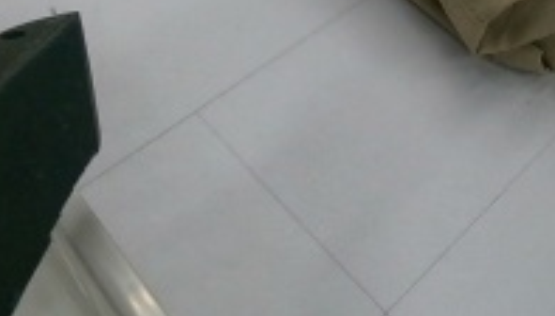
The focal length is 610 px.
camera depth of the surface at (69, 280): 18 centimetres
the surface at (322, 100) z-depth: 22 centimetres
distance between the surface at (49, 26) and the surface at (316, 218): 12 centimetres
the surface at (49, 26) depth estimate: 9 centimetres
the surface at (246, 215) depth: 20 centimetres
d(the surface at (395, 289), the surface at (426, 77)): 8 centimetres
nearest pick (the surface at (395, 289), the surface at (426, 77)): the surface at (395, 289)
